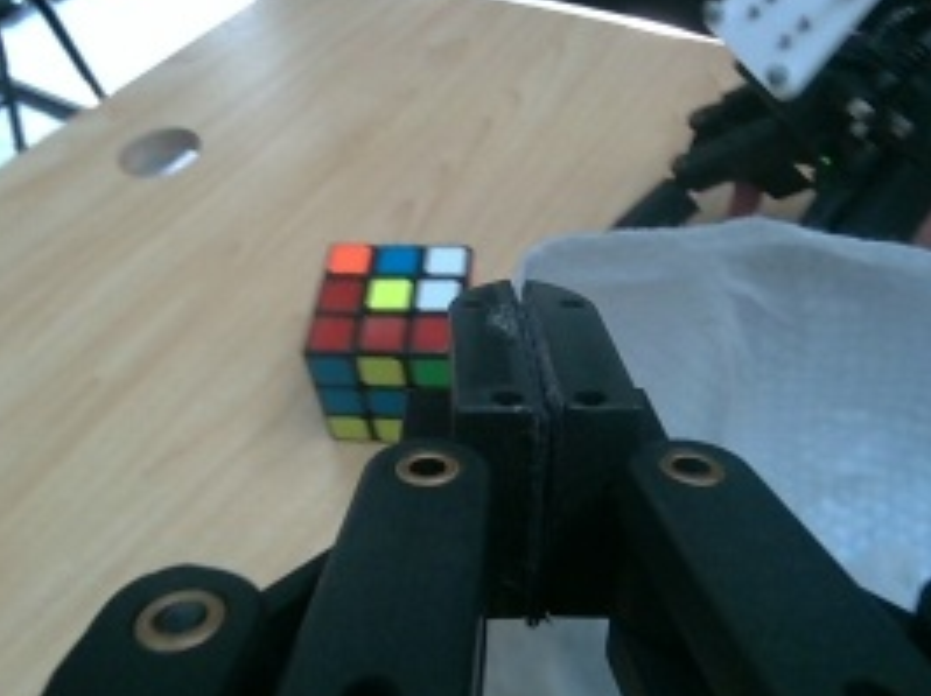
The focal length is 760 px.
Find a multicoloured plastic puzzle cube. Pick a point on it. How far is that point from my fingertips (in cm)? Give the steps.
Where the fingertips would meet: at (509, 373), depth ≈ 11.4 cm
Multicoloured plastic puzzle cube: at (390, 285), depth ≈ 28.2 cm
Ahead = object depth - fingertip depth = 28.2 - 11.4 = 16.8 cm
Right of the fingertips ≈ -3.0 cm
Down from the fingertips ≈ -2.1 cm
Straight-line distance = √(ahead² + right² + down²) = √(16.8² + (-3.0)² + (-2.1)²) = 17.2 cm
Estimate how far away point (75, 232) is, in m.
0.413
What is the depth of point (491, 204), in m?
0.396
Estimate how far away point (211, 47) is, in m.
0.539
